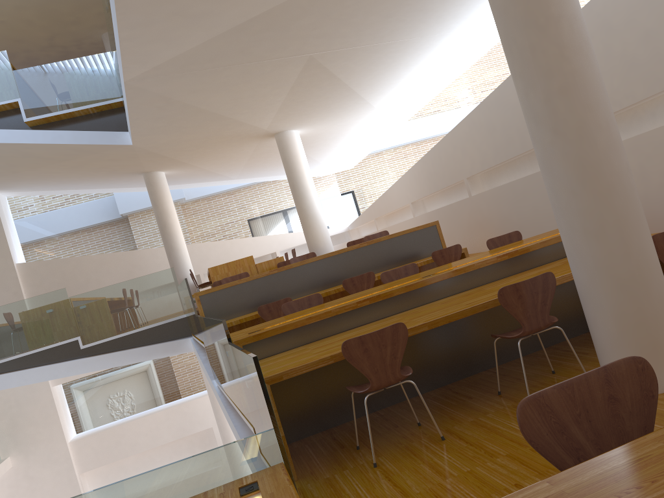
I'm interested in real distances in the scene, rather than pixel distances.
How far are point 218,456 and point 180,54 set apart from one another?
4.19m

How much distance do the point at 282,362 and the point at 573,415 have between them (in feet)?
7.85

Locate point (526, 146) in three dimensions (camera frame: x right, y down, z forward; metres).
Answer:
(2.17, -1.14, 6.43)

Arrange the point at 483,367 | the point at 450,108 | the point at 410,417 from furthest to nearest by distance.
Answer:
the point at 450,108 > the point at 483,367 > the point at 410,417

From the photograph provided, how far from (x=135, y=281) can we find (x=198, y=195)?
526 centimetres

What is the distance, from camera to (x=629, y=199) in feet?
9.63

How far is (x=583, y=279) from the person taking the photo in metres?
3.06

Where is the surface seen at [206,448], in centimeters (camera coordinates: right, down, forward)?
(-298, 474, 1367)

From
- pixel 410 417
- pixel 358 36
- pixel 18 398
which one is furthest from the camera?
pixel 18 398

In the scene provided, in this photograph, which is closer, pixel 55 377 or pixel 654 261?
pixel 654 261

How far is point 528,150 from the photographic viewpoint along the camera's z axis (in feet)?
21.1

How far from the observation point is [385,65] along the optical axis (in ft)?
24.2

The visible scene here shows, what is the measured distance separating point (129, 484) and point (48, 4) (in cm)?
1011

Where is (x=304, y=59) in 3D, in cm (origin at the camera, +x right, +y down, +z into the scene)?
(-31, -216, 655)

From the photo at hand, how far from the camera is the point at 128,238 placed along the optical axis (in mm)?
13485

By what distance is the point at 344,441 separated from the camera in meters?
3.64

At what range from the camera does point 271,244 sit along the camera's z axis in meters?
13.9

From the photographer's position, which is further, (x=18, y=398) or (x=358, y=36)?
(x=18, y=398)

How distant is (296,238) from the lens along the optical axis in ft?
46.2

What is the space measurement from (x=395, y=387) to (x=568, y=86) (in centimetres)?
231

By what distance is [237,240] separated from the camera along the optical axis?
1378 centimetres

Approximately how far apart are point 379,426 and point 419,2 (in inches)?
164

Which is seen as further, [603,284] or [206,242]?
[206,242]
